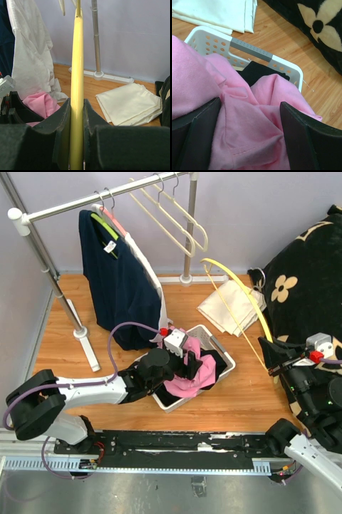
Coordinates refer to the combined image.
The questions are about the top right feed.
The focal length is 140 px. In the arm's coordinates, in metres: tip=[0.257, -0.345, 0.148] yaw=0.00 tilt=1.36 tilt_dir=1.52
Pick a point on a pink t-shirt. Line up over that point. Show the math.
Pink t-shirt: at (181, 81)
Going straight down, the gripper lands at: (249, 103)
Error right in the picture ≈ -0.062 m
Error up in the picture ≈ -0.004 m
Picture right, in the arm's axes = (cos(yaw), sin(yaw)) = (cos(0.00), sin(0.00)) = (1.000, 0.000)
Picture up, in the arm's axes = (-sin(yaw), cos(yaw)) = (0.000, 1.000)
Move = error right × picture right + error up × picture up = -0.062 × (1.000, 0.000) + (-0.004) × (0.000, 1.000) = (-0.062, -0.004) m
New position = tip + move = (0.257, -0.345) + (-0.062, -0.004) = (0.195, -0.349) m
Distance to move = √((-0.062)² + (-0.004)²) = 0.062 m
Lined up before moving (within 0.02 m)? 0.062 ≥ 0.02, so no
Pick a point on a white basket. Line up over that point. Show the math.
White basket: at (252, 48)
Going straight down, the gripper lands at: (249, 103)
Error right in the picture ≈ 0.012 m
Error up in the picture ≈ 0.123 m
Picture right, in the arm's axes = (cos(yaw), sin(yaw)) = (cos(0.00), sin(0.00)) = (1.000, 0.000)
Picture up, in the arm's axes = (-sin(yaw), cos(yaw)) = (0.000, 1.000)
Move = error right × picture right + error up × picture up = 0.012 × (1.000, 0.000) + 0.123 × (0.000, 1.000) = (0.012, 0.123) m
New position = tip + move = (0.257, -0.345) + (0.012, 0.123) = (0.269, -0.222) m
Distance to move = √(0.012² + 0.123²) = 0.124 m
Lined up before moving (within 0.02 m)? 0.124 ≥ 0.02, so no
